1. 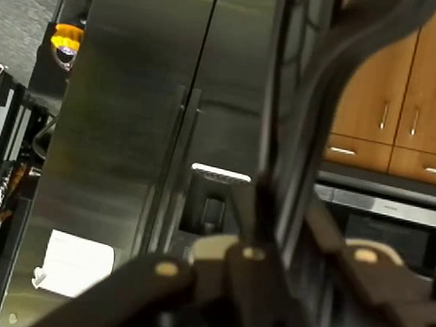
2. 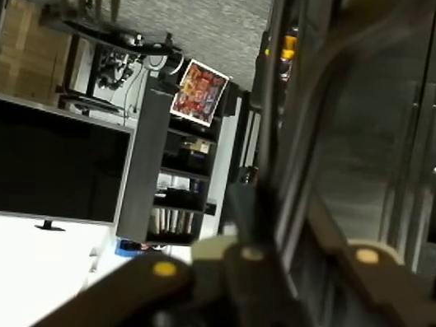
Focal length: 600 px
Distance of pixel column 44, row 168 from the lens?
Around 3.88 metres.
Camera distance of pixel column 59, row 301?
Around 4.08 metres.
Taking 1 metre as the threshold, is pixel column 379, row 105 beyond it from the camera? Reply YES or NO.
YES.
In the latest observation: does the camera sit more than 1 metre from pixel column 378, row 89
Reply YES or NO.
YES.
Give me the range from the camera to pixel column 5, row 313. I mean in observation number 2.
Around 3.74 metres.
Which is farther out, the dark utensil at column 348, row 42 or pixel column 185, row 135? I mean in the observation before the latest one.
Pixel column 185, row 135.
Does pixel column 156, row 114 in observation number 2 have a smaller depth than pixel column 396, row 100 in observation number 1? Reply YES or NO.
NO.
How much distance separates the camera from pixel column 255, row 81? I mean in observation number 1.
Around 2.15 metres.
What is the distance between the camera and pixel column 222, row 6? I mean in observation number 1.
Around 2.24 metres.
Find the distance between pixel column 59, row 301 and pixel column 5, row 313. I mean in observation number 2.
Around 0.43 metres.
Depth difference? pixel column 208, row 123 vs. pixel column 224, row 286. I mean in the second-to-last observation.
Around 2.01 metres.
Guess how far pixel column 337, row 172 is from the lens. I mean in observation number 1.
Around 2.08 metres.
